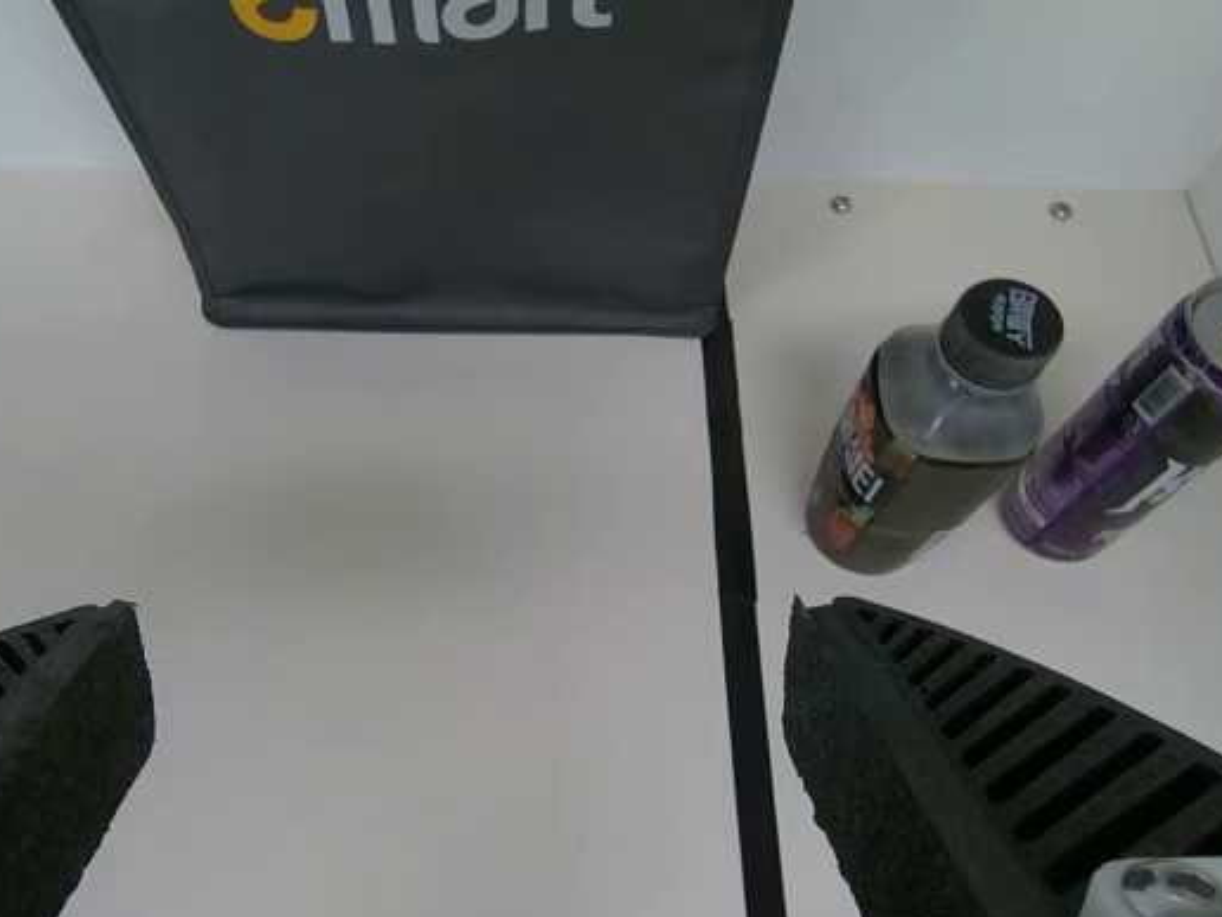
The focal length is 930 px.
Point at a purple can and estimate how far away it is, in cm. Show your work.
Position in the image: (1149, 427)
Opposite edges: (1114, 371), (1202, 470)
Size in pixels = sqrt((1202 - 1114)**2 + (470 - 371)**2) = 132 px
True size ~ 5.6 cm
Depth = focal length * true size / size in pixels = 930 * 5.6 / 132 = 39.5 cm
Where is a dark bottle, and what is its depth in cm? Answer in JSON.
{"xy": [924, 439], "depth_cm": 37.6}
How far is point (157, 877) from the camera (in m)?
0.412
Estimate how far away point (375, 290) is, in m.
0.528
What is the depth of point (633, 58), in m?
0.395
